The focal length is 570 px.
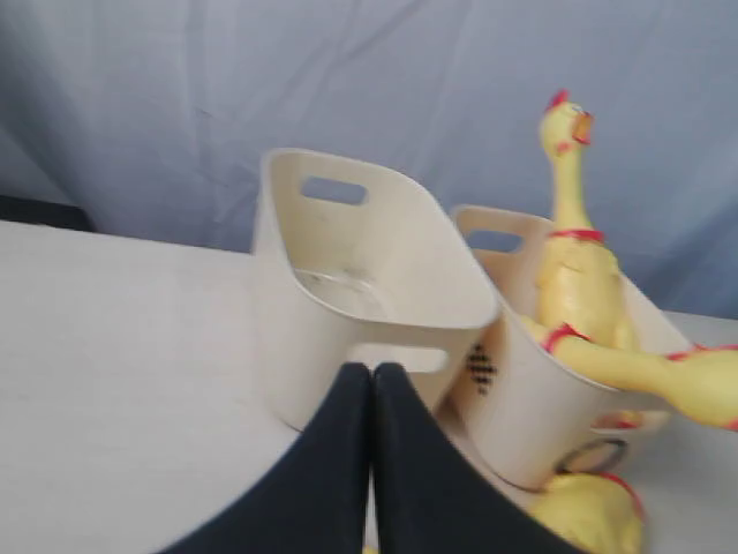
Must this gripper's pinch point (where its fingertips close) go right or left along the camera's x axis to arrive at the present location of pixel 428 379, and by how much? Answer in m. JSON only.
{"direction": "right", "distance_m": 0.046}

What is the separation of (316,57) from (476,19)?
7.82 inches

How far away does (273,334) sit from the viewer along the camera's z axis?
0.449 m

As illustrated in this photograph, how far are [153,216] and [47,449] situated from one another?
439 mm

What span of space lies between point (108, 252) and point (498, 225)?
1.339ft

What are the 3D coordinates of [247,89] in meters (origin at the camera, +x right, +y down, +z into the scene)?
(-0.145, -0.195, 0.687)

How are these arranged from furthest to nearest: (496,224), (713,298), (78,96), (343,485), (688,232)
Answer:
(713,298), (688,232), (78,96), (496,224), (343,485)

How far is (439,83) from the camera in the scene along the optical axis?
730mm

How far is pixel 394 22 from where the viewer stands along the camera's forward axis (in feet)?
2.198

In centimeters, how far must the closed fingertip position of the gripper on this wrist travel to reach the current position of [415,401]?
2.4

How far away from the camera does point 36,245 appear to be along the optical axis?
0.547m

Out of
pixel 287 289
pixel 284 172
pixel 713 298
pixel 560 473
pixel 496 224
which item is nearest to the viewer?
pixel 287 289

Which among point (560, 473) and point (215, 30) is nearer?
point (560, 473)

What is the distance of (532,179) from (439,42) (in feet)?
0.854

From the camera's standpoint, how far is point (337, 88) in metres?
0.703

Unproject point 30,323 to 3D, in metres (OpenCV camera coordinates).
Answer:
(-0.279, 0.060, 0.474)

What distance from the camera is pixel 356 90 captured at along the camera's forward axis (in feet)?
2.331

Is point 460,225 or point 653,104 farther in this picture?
point 653,104

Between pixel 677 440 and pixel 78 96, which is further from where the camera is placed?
pixel 78 96

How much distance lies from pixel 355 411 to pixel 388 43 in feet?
2.136

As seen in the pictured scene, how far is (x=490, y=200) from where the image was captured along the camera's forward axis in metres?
0.852

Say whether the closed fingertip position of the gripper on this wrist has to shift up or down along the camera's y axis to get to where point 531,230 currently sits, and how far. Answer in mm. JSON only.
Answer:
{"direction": "up", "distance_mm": 56}

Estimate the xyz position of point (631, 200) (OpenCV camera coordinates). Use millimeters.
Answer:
(416, -81, 903)

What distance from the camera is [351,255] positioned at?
2.174ft

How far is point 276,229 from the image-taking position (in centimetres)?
44.5

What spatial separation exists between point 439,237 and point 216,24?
1.151 feet

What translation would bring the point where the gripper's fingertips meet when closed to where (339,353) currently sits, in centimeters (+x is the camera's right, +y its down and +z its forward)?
(-2.2, 4.2, 29.1)
